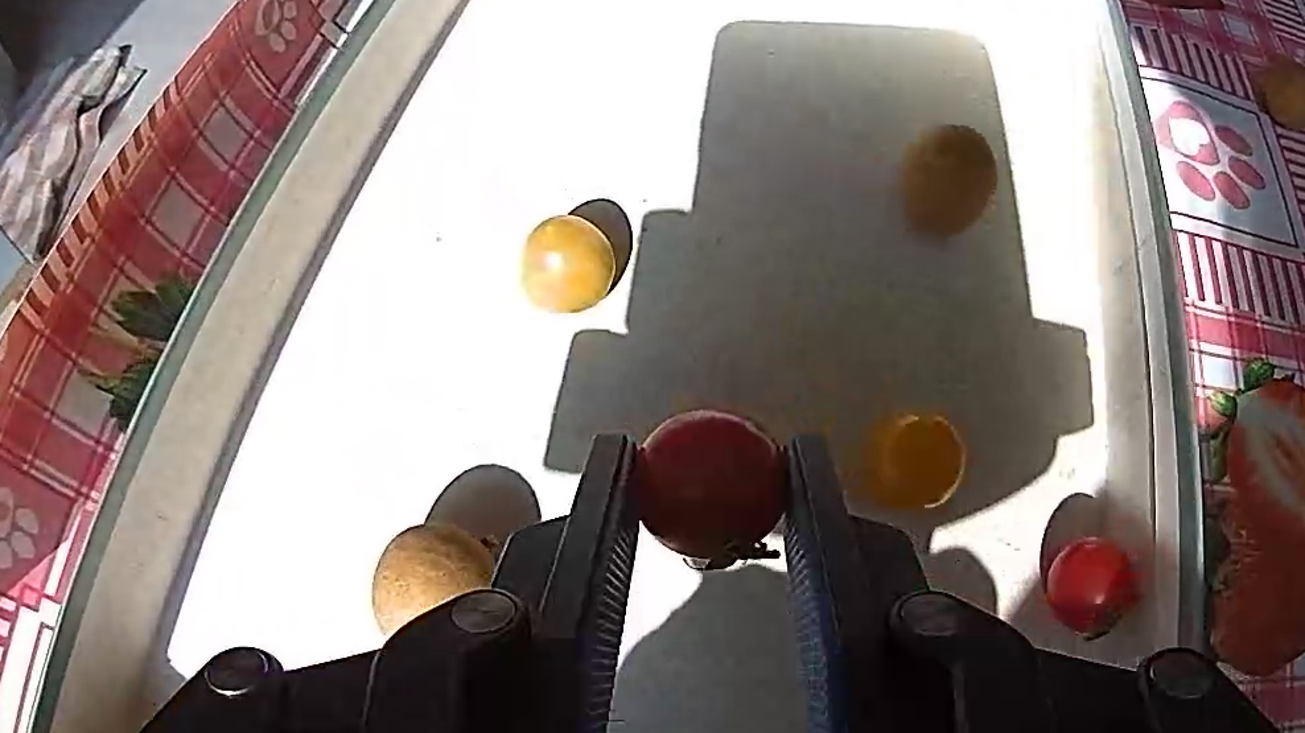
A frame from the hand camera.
If your gaze crosses the photo side to side and lands on the fruit at (705, 488) later than the small red tomato at (1095, 589), which edge is it heading toward, left or right? -> Left
If the camera were level and pointing due north, would the small red tomato at (1095, 589) be toward the east or west? -> East
